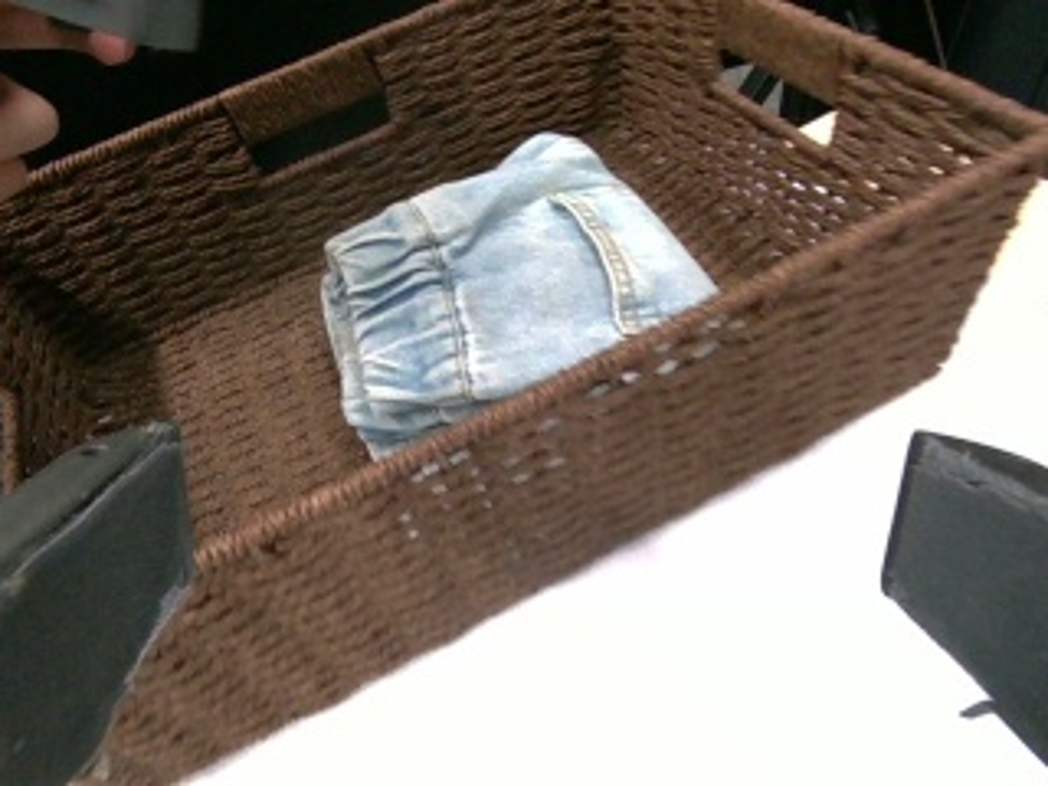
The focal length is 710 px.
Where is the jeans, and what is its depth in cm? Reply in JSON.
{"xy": [499, 296], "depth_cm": 29.3}
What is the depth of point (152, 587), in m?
0.079
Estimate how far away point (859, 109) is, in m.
0.281
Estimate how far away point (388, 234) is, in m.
0.319
